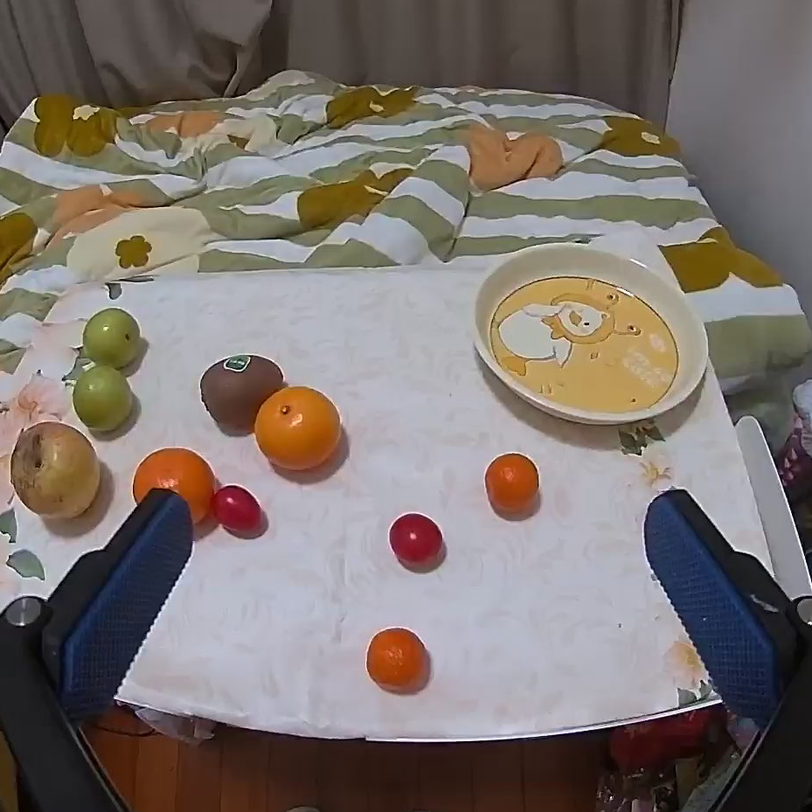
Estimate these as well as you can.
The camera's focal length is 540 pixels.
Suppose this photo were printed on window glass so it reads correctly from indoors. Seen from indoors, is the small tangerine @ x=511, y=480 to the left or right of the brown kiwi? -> Right.
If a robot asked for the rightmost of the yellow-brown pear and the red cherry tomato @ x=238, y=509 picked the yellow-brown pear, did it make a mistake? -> Yes.
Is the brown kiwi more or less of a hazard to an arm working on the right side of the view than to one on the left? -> Less.
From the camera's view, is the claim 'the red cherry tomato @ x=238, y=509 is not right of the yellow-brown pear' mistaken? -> Yes.
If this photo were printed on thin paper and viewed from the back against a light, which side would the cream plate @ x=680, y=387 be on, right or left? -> Left.
